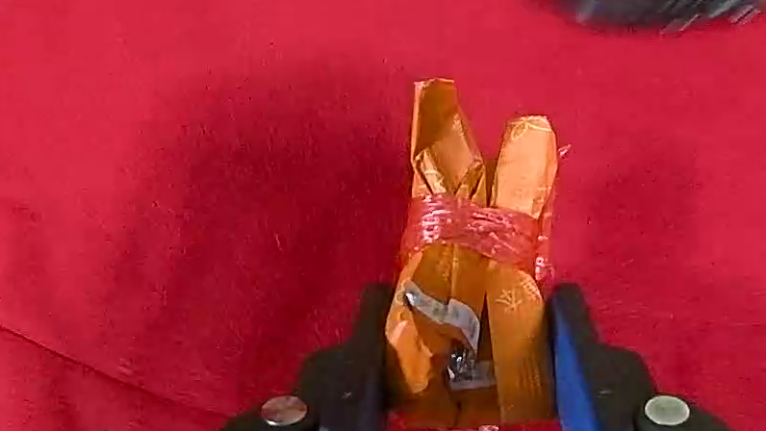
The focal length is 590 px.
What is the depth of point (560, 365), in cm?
9.9
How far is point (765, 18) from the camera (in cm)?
22.5
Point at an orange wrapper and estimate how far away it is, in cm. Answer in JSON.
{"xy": [475, 242], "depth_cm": 11.2}
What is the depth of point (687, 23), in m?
0.22
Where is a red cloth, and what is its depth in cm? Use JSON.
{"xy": [63, 164], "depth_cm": 18.8}
